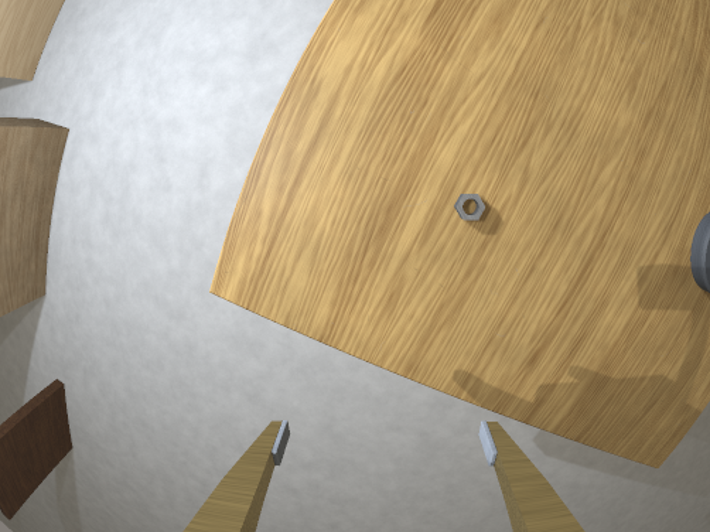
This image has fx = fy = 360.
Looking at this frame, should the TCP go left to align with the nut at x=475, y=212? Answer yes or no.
No.

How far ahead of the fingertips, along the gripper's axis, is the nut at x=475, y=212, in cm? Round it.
About 14 centimeters.

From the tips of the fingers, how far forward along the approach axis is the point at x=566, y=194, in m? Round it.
About 0.15 meters.

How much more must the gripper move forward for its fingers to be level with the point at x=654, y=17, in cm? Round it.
About 16 centimeters.

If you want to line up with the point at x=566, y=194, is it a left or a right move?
Right.

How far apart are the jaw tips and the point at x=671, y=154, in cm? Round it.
About 34 centimeters.

